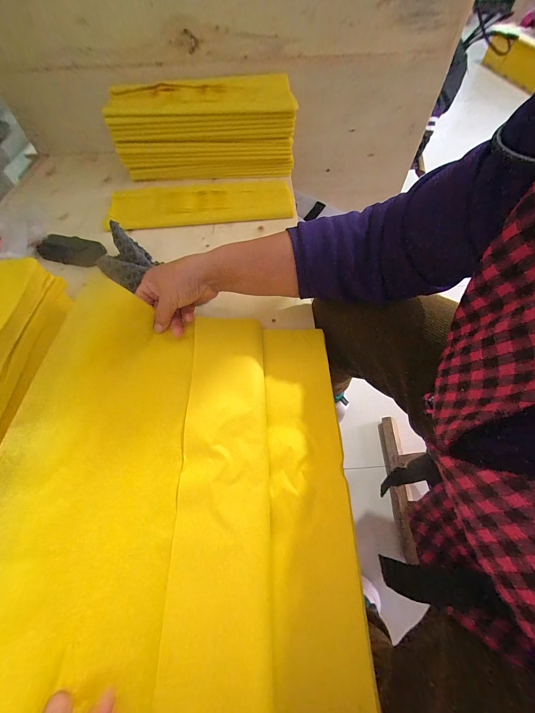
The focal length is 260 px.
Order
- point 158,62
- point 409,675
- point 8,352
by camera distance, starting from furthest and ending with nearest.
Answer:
point 158,62, point 8,352, point 409,675

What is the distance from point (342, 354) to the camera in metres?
0.397

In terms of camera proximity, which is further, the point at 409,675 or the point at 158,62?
the point at 158,62

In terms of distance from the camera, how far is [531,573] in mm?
155

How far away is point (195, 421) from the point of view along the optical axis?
286 mm

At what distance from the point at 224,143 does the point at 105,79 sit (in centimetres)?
38.2

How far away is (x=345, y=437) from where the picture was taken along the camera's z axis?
725 mm

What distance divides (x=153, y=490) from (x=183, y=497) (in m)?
0.030

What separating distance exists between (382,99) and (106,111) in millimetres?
634

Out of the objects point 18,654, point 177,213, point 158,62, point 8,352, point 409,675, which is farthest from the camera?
point 158,62

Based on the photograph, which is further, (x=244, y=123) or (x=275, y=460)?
(x=244, y=123)

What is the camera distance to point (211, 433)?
27.9 cm

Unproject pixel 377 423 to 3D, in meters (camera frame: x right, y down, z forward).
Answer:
(0.308, 0.187, 0.732)

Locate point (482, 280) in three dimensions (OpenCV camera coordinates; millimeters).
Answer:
(168, -59, 204)

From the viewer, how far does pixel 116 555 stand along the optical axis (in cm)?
22.2

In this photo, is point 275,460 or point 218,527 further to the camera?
point 275,460

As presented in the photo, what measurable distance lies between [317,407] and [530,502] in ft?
0.634

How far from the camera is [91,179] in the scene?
23.93 inches

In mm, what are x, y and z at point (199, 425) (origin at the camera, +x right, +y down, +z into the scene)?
(-74, 75, 284)

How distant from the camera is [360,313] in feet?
1.175

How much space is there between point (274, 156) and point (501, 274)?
583mm

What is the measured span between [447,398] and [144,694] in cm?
31.9

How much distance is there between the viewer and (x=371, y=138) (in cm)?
70.1
